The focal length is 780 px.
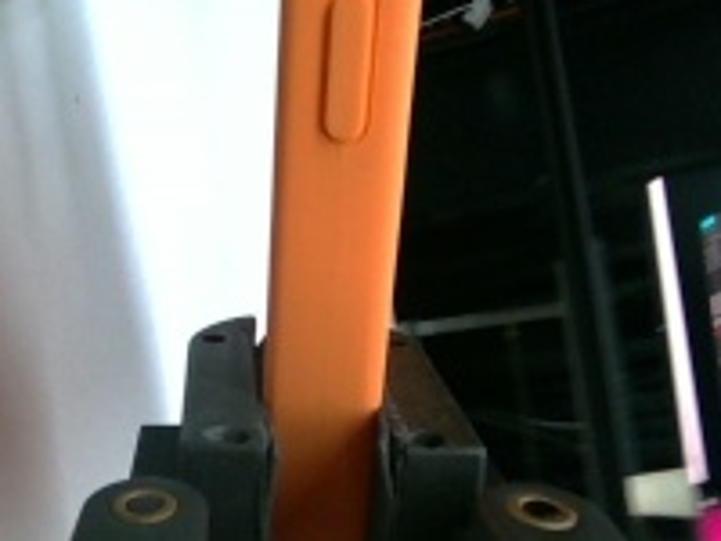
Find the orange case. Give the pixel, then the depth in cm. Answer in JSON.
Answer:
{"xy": [340, 218], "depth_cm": 7.7}

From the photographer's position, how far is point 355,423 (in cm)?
8.3

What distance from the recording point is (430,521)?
7.6cm

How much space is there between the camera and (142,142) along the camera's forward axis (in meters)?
0.216

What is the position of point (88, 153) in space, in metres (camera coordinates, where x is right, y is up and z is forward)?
(-0.068, 0.030, 0.189)

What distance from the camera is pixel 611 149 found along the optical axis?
1.135 metres

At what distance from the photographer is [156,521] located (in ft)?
0.214

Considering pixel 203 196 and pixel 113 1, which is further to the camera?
pixel 203 196

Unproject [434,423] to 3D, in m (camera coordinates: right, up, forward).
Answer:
(0.007, -0.016, 0.081)

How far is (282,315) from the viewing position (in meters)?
0.079

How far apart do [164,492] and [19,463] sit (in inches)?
3.70

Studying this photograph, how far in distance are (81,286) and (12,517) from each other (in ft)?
0.187

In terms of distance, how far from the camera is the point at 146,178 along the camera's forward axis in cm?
21.4

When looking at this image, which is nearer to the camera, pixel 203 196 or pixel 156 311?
pixel 156 311

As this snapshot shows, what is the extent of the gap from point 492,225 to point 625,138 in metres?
0.345

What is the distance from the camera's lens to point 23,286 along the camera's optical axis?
0.157 m

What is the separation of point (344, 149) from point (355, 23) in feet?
0.036

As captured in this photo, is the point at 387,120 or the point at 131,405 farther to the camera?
the point at 131,405
